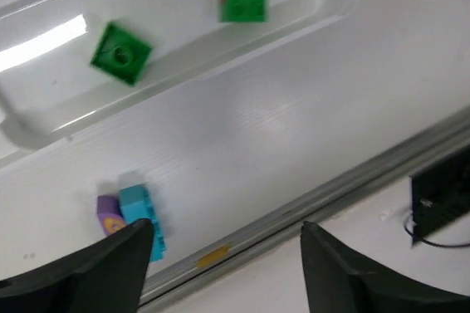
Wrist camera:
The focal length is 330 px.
Input: Which side of the green lego at (120, 55) is the tray at (37, 91) on in the image, left or right?
Output: Left
Input: Ignoring left and right, is the purple lego at (109, 214) up or down from the green lego at (120, 55) in the picture?
Output: Down
Input: In the camera image, which side of the purple lego at (109, 214) is the gripper on: left or right?
Output: Right
Input: gripper too close to the cyan lego at (134, 200). which way should it move sideways, left or right?
Output: Right
Input: Would a 4 centimetres forward shift leave the gripper's fingertips short of the purple lego at (109, 214)? Write 1 for yes and 0 for no.
Output: 1
Input: From the cyan lego at (134, 200), which vertical direction in the image leads to the green lego at (120, 55)? Say up or down.
Output: Up
